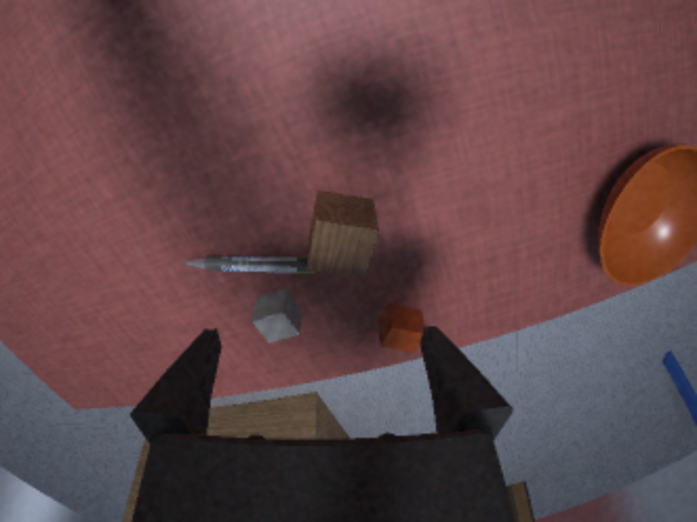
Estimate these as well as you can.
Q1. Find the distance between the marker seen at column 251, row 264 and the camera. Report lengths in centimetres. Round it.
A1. 28 centimetres

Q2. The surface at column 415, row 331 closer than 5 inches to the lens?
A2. no

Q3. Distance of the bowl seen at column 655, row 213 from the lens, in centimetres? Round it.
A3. 27 centimetres

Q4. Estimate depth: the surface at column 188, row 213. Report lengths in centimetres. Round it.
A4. 26 centimetres

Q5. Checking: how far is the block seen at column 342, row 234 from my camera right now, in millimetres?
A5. 235 millimetres

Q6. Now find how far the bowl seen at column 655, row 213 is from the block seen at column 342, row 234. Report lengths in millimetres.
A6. 274 millimetres

